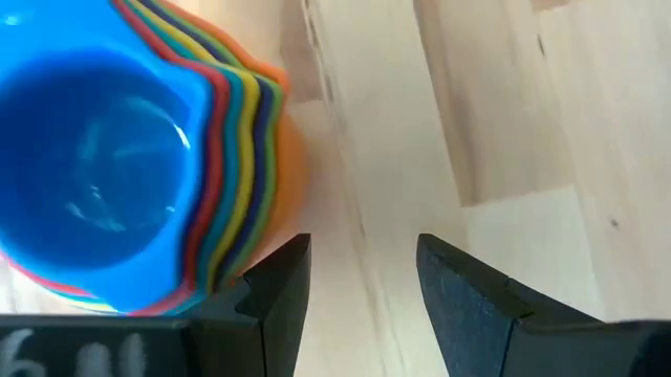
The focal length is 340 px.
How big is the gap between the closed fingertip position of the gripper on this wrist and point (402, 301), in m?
0.041

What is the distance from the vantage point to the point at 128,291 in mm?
75

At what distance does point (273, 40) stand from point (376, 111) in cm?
5.5

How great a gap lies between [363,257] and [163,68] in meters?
0.098

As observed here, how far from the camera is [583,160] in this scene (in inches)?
5.11

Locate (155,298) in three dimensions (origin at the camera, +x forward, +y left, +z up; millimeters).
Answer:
(76, 41, -24)

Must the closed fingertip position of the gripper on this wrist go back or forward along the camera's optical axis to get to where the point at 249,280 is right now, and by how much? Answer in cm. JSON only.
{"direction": "back", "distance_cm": 3.8}

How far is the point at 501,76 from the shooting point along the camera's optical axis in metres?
0.135

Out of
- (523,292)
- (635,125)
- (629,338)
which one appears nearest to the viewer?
(629,338)

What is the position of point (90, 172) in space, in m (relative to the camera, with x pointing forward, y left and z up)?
(0.090, 0.066, 0.005)

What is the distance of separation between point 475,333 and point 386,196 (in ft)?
0.242

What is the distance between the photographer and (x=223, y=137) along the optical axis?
81mm

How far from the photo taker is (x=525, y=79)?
0.439 ft

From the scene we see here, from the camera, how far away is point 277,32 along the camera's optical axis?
0.476ft

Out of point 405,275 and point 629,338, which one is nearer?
point 629,338

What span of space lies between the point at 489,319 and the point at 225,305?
1.99 inches

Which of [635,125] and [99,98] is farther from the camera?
[635,125]

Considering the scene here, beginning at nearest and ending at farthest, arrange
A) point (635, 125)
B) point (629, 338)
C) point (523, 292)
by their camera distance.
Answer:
point (629, 338) < point (523, 292) < point (635, 125)

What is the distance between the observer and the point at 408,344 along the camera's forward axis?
137mm

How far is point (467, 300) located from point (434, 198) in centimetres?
6.7

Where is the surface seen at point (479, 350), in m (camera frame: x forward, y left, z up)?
(0.070, -0.029, -0.033)

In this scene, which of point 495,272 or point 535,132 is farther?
point 535,132

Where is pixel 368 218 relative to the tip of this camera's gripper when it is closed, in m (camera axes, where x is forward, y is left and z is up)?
(0.030, -0.002, 0.008)

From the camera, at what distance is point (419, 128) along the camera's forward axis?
13.8 centimetres

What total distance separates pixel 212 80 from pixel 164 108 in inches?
0.75

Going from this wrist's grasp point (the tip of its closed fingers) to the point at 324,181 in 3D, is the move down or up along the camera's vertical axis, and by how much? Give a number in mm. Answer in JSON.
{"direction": "up", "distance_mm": 23}

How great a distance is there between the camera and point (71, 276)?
0.076m
